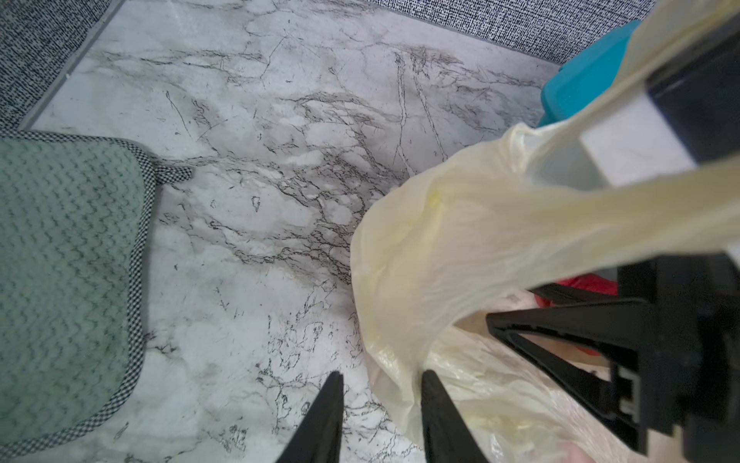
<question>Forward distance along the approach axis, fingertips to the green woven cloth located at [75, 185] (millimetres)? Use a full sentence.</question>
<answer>Looking down the gripper's axis, the fingertips are behind the green woven cloth located at [75, 185] by 138 mm.</answer>
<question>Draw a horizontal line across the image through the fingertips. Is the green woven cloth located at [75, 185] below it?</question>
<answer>No.</answer>
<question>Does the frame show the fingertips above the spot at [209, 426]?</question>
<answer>Yes.</answer>
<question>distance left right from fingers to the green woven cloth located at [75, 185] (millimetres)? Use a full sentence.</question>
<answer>In the left-right direction, the green woven cloth located at [75, 185] is displaced from the claw by 240 mm left.</answer>
